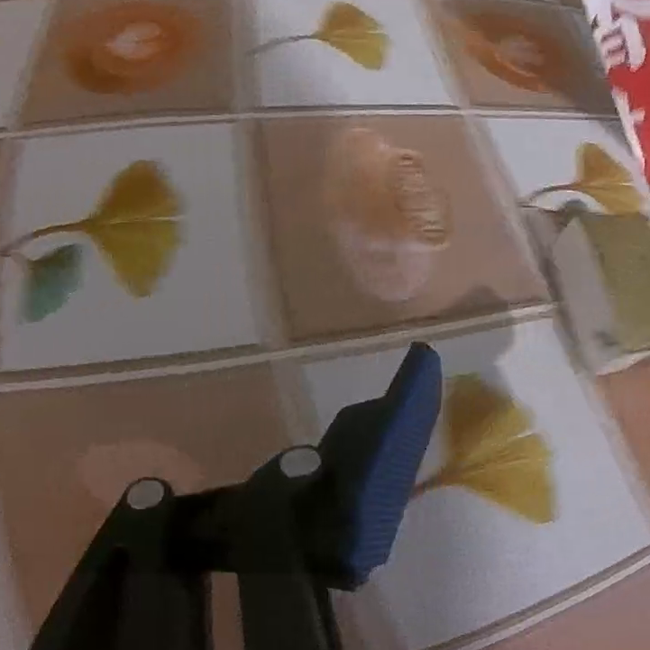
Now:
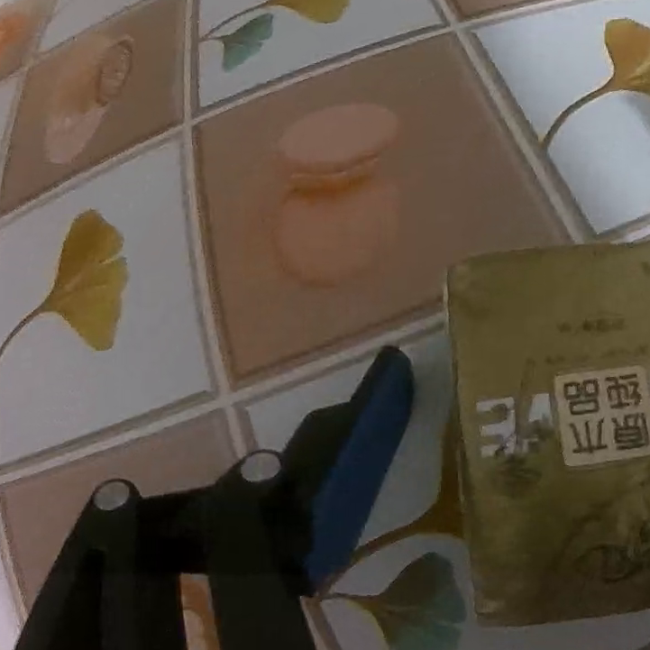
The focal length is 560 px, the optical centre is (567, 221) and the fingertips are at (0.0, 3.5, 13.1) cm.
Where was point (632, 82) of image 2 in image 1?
[463, 471]
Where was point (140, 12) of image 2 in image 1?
out of view
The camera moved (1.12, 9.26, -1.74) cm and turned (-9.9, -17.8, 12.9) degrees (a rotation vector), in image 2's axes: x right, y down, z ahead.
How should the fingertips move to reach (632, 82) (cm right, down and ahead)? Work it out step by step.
Same point in image 1: (463, 471)
Lens distortion: too large to triangulate
Estimated depth ~ 17.9 cm
Right of the camera ~ 2.1 cm
Down from the camera ~ -4.6 cm
Offset = (right, down, depth) - fingertips = (2.1, -4.6, 17.9) - (0.0, 3.5, 13.1) = (2.1, -8.1, 4.8) cm
Would the fingertips close on that exact spot? no
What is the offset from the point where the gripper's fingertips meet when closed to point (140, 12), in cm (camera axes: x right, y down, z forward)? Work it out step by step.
Same point in image 1: out of view, so can't triangulate
Estimated depth ~ 18.4 cm
Right of the camera ~ -19.3 cm
Down from the camera ~ -9.5 cm
Offset = (right, down, depth) - fingertips = (-19.3, -9.5, 18.4) - (0.0, 3.5, 13.1) = (-19.3, -13.0, 5.3) cm
Would the fingertips close on that exact spot? no
